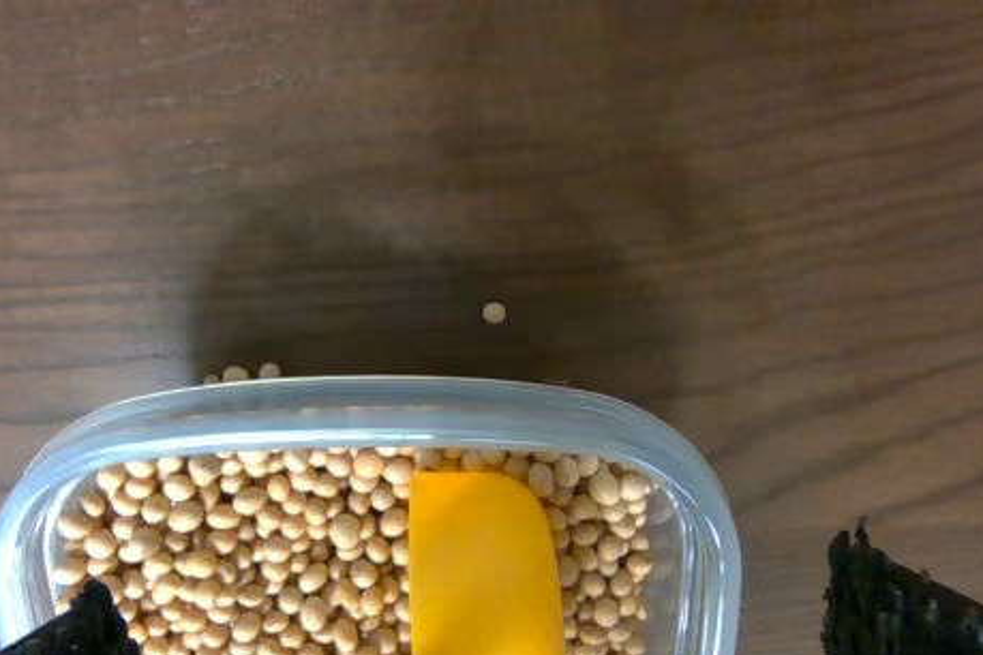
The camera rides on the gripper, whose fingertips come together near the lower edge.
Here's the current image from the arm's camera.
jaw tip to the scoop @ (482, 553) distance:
0.052m.
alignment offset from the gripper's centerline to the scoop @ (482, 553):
Right by 0.006m, down by 0.023m.
